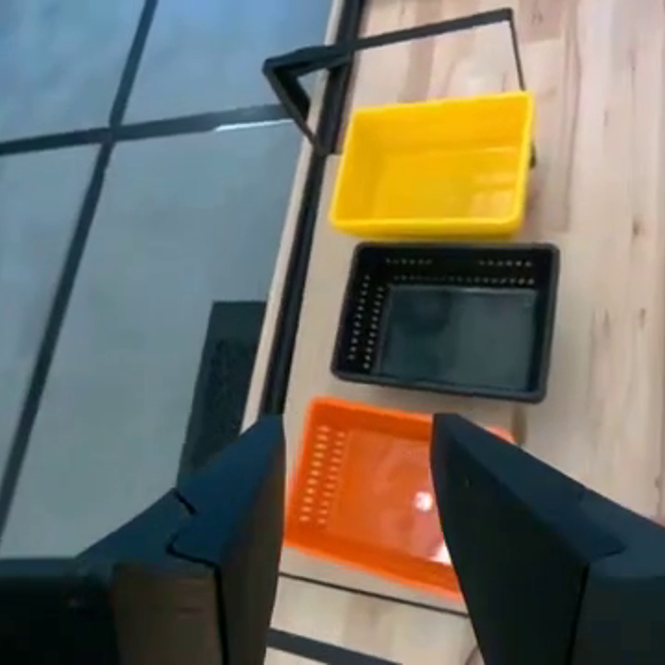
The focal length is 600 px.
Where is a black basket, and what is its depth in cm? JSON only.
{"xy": [446, 331], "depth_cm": 50.0}
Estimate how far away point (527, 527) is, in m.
0.07
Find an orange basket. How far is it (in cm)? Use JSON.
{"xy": [362, 518], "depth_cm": 47.9}
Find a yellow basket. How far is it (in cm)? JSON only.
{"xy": [433, 178], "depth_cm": 54.8}
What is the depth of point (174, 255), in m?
1.97
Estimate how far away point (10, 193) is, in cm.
250.5
